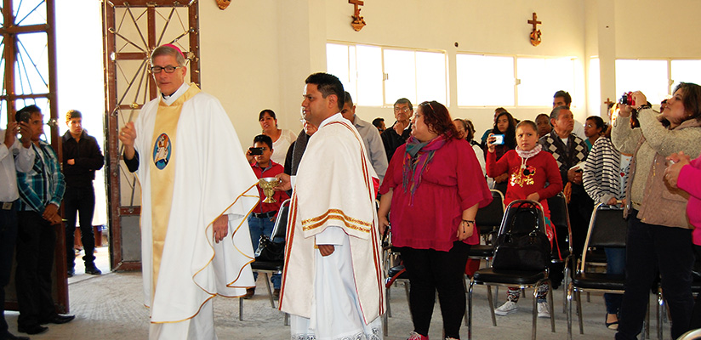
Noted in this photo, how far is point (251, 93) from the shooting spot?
9.55m

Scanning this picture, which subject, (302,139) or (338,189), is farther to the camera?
(302,139)

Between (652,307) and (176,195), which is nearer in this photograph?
(176,195)

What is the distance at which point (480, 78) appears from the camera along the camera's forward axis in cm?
1281

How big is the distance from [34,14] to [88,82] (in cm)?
377

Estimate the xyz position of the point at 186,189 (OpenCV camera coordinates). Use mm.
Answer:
(-945, 115, 3715)

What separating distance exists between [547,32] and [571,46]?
641 mm

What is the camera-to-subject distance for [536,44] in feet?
43.2

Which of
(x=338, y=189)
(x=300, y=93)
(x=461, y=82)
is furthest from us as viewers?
(x=461, y=82)

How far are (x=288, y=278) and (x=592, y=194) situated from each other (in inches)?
106

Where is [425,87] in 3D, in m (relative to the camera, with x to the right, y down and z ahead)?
(1.41, -1.54, 12.09)

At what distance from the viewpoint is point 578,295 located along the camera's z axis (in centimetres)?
451

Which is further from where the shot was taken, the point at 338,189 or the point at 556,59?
the point at 556,59

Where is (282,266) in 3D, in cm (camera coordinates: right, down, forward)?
(-54, 76, 507)

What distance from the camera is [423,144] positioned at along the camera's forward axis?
407cm

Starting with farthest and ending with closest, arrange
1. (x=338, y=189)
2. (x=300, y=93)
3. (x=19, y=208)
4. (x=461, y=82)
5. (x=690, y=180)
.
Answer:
(x=461, y=82) → (x=300, y=93) → (x=19, y=208) → (x=338, y=189) → (x=690, y=180)

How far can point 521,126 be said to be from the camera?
18.0 ft

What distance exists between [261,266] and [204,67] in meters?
4.74

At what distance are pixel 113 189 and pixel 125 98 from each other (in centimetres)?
113

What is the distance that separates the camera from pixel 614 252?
4723 mm

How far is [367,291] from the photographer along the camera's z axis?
3475mm

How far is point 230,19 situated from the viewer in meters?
9.36

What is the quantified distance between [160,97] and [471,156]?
1964 millimetres
